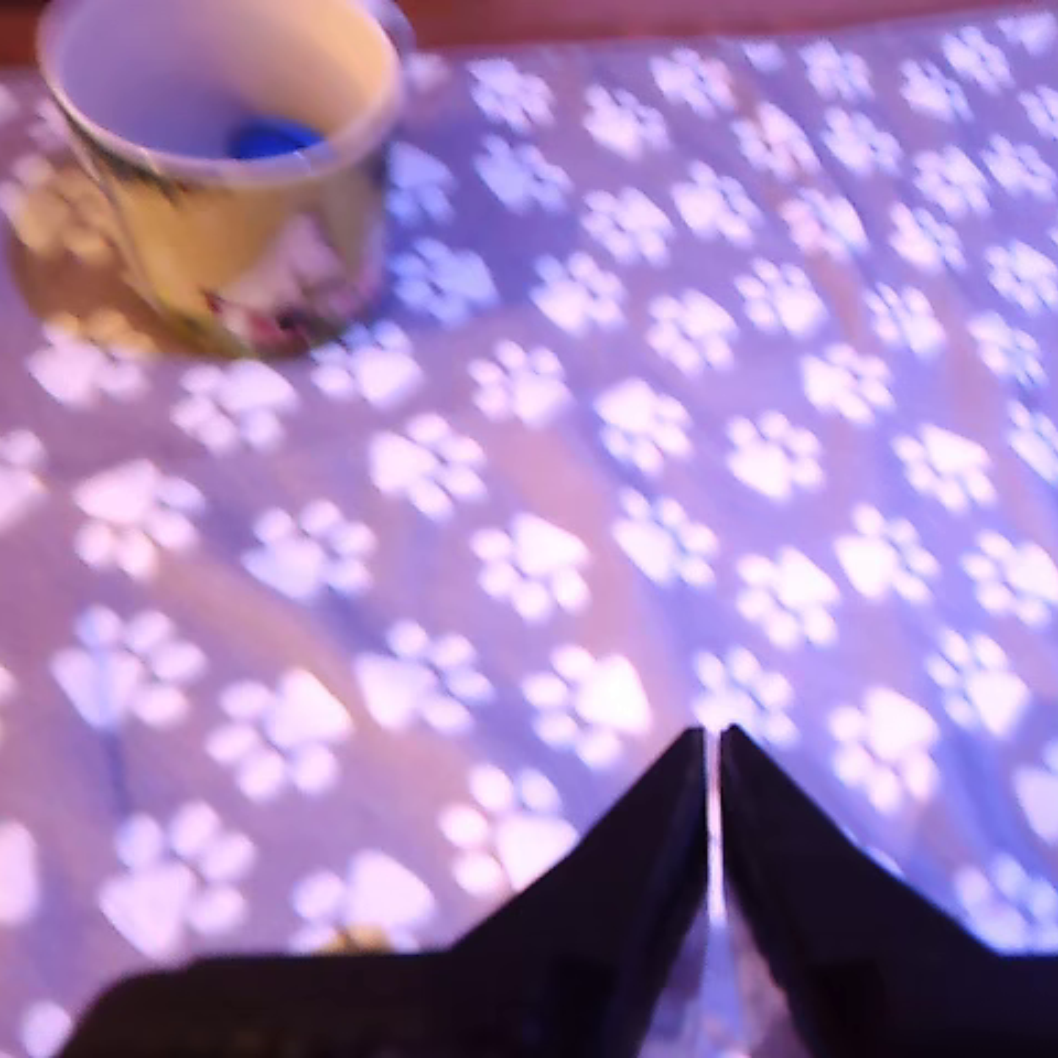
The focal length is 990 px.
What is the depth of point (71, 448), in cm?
27.0
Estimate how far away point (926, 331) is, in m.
0.360
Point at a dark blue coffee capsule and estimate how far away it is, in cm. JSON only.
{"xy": [276, 139], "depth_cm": 29.6}
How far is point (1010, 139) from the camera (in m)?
0.425
